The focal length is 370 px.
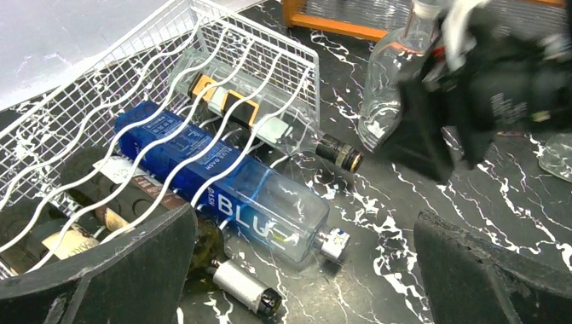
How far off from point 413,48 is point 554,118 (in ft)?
0.67

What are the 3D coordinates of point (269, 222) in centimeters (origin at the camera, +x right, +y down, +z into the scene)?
(-1.6, 6.5, 39.2)

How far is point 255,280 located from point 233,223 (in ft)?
0.29

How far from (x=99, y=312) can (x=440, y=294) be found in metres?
0.10

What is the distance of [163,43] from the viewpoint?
2.102 feet

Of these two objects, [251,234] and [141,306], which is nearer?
[141,306]

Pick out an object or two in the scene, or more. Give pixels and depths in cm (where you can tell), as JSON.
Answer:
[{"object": "dark bottle", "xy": [239, 287], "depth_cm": 37.0}, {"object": "wine bottle", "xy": [239, 110]}, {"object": "blue square bottle", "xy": [226, 195], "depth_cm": 40.5}]

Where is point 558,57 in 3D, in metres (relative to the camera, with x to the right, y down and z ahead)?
(0.152, -0.058, 0.195)

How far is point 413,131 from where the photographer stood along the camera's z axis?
26.1cm

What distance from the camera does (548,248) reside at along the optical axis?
0.41 meters

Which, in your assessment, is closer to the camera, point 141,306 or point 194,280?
point 141,306

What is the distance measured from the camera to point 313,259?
0.43m

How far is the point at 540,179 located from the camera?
461 millimetres

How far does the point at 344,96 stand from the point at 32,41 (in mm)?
468

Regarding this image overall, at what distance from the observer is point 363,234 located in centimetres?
44.3

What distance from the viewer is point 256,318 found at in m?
0.41

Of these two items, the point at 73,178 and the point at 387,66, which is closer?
the point at 387,66

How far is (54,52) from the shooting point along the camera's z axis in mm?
591
